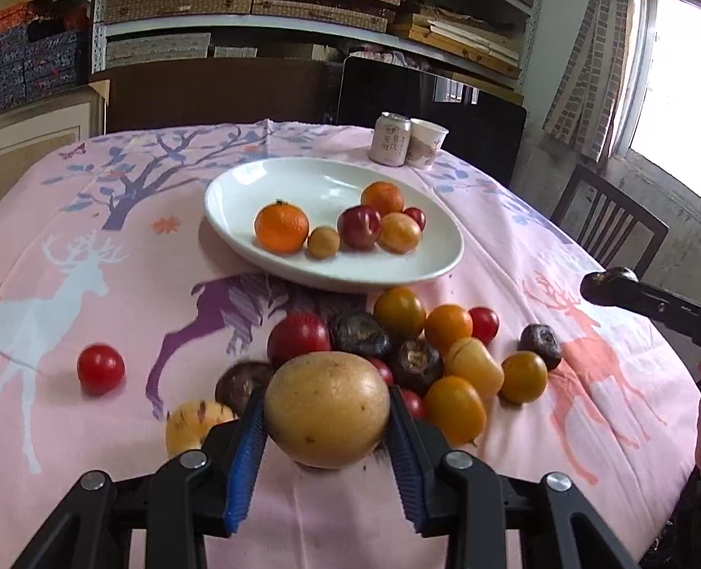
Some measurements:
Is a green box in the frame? nope
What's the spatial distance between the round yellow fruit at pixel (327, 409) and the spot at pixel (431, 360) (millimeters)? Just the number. 133
